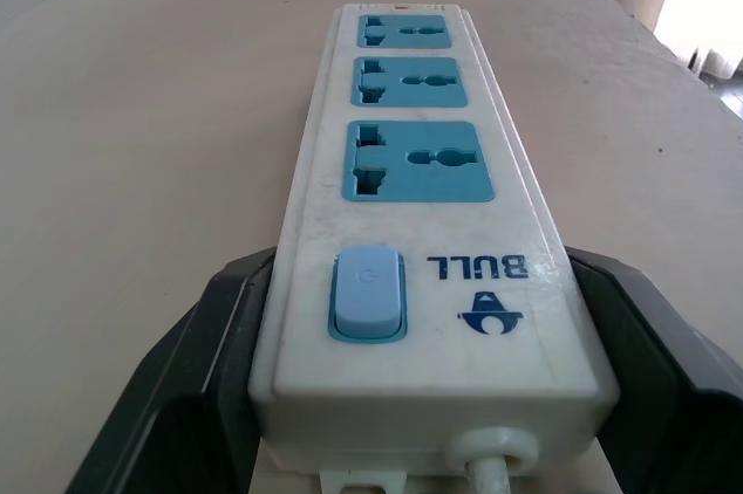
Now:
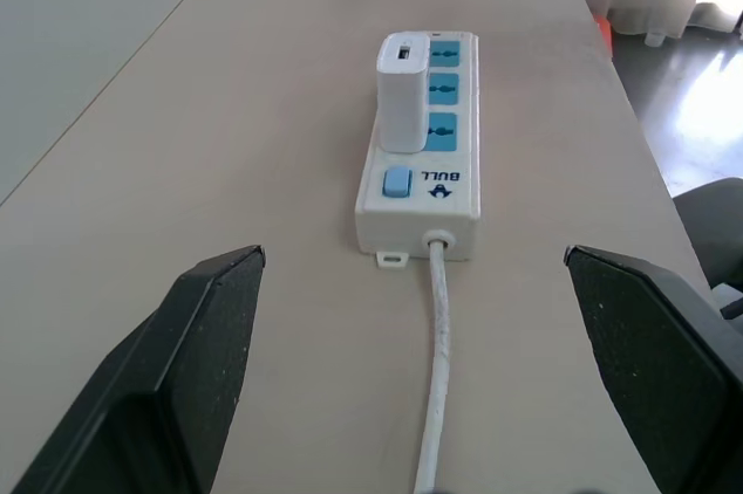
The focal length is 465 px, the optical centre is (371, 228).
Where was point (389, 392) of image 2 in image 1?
out of view
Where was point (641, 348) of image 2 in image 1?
on the gripper
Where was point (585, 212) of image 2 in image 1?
out of view
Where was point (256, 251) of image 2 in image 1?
on the gripper
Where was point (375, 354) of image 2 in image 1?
out of view
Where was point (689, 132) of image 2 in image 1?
hidden
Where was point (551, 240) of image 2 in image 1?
out of view
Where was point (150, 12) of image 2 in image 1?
out of view
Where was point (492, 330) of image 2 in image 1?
out of view
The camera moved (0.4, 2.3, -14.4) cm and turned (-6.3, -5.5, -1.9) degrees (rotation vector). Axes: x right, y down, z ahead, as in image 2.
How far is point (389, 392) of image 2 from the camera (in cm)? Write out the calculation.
Same point in image 1: out of view, so can't triangulate
Estimated depth ~ 19.2 cm
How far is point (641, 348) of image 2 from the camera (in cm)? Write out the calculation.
Same point in image 1: it moves with the camera, so can't triangulate
Estimated depth ~ 7.5 cm
